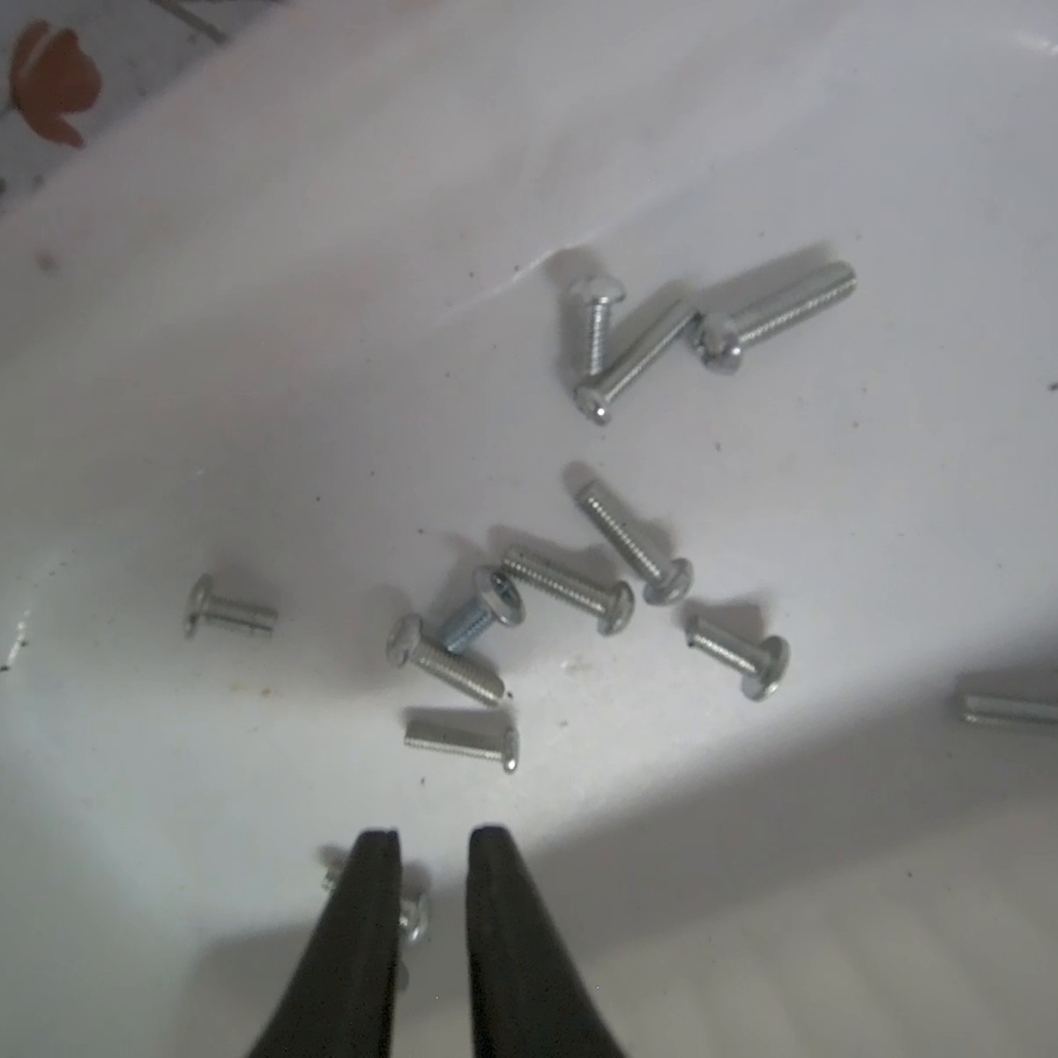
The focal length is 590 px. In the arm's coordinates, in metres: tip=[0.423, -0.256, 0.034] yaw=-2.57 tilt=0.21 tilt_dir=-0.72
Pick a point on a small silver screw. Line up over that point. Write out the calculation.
Small silver screw: pixel (823, 288)
Going straight down, the gripper lands at: (457, 764)
Offset right in the image ≈ 0.057 m
Offset up in the image ≈ 0.082 m
Image right, in the arm's axes = (cos(yaw), sin(yaw)) = (cos(-2.57), sin(-2.57)) = (-0.841, -0.541)
Image up, in the arm's axes = (-sin(yaw), cos(yaw)) = (0.541, -0.841)
Move = offset right * image right + offset up * image up = 0.057 * (-0.841, -0.541) + 0.082 * (0.541, -0.841) = (-0.004, -0.100) m
Goal = tip + move = (0.423, -0.256) + (-0.004, -0.100) = (0.419, -0.356) m
Distance to move = sqrt((-0.004)^2 + (-0.100)^2) = 0.100 m
Already lined up (within 0.02 m)? 0.100 >= 0.02, so no
